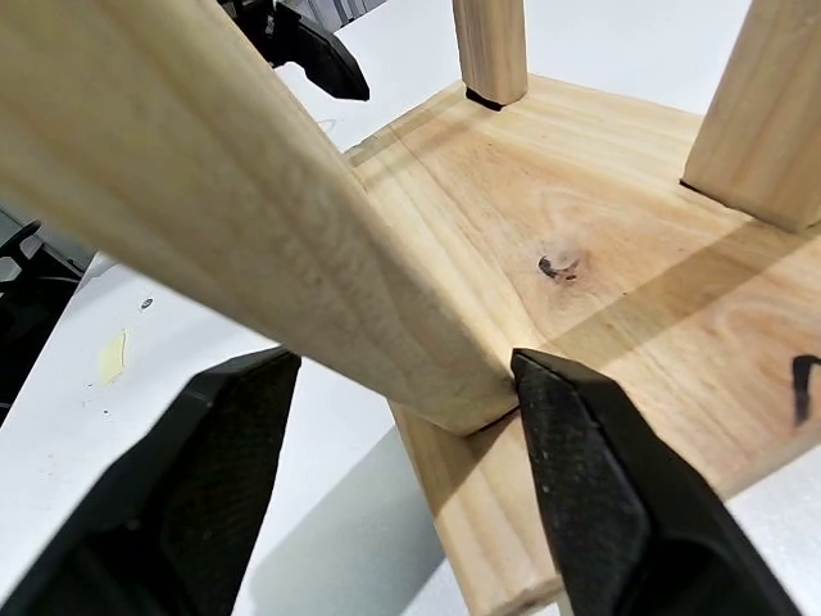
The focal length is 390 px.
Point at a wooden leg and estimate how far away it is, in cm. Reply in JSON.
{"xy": [489, 25], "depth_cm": 22.2}
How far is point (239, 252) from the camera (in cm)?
5.3
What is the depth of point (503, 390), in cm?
10.7
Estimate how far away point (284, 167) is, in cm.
5.0
